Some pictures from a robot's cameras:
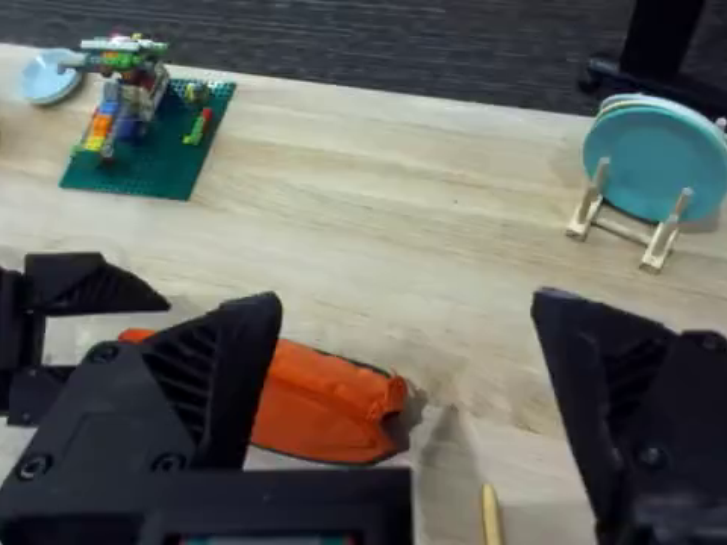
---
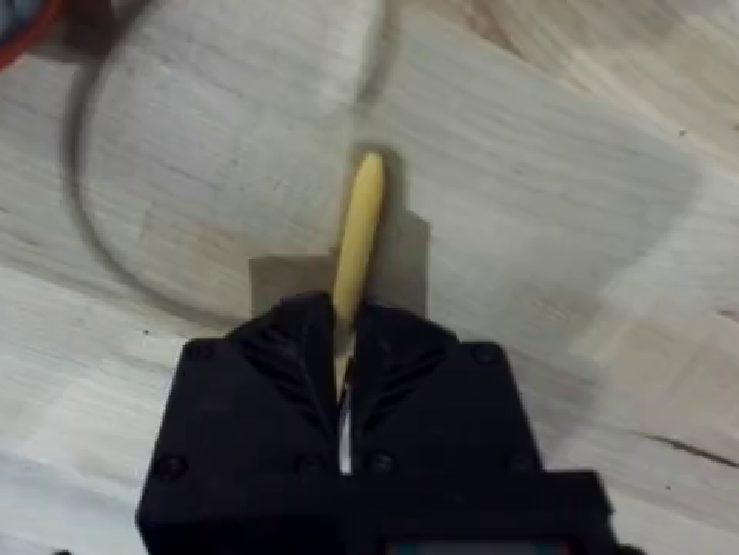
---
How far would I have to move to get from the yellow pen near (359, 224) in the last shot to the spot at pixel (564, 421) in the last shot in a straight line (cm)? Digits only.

12.8

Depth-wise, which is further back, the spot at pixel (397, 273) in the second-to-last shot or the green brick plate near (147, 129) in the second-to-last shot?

green brick plate near (147, 129) in the second-to-last shot

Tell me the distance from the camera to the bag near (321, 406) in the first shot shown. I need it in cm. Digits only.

39.8

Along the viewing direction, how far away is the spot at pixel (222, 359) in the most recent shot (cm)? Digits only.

16.2

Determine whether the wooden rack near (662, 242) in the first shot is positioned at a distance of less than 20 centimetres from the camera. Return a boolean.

false

